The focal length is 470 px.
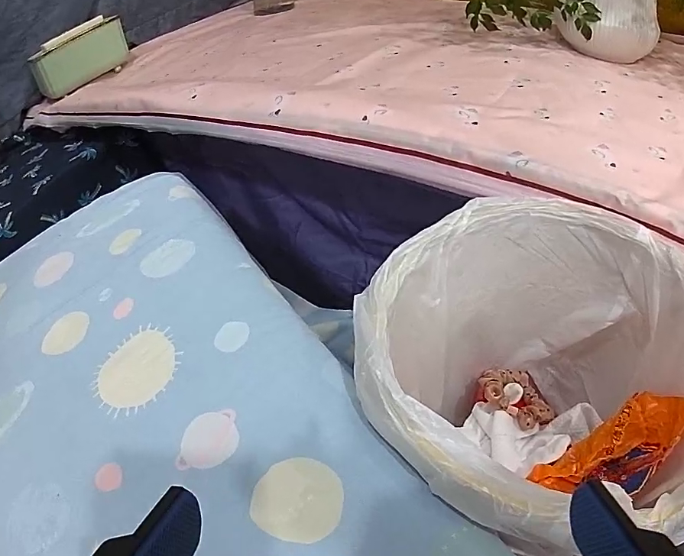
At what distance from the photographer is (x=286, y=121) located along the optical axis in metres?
0.450

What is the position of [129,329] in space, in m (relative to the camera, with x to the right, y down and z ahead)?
(-0.154, 0.033, 0.314)

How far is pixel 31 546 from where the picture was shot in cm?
19.9

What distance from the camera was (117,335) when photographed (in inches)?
12.25

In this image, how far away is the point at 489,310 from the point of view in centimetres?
38.3

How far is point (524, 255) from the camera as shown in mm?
350

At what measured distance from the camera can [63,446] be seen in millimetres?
248

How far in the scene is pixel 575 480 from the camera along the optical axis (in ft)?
0.967

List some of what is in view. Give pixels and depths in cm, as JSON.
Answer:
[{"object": "green box", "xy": [79, 56], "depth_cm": 73.0}, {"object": "potted plant", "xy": [608, 6], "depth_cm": 48.8}, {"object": "orange wrapper", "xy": [625, 439], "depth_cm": 29.0}, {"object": "blue tablecloth", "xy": [73, 389], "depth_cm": 28.2}, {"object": "small round-patterned packet", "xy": [507, 389], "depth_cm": 37.7}]

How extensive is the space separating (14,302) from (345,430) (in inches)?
13.67

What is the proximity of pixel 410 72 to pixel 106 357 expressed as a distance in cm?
44.4

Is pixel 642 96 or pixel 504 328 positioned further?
pixel 642 96

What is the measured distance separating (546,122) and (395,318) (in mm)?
259

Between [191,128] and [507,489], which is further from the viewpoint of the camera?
[191,128]

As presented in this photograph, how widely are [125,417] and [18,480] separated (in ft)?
0.309

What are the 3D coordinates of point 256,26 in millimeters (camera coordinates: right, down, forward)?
(-185, -532, 876)

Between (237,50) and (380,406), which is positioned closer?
(380,406)

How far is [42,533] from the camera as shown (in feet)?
0.673
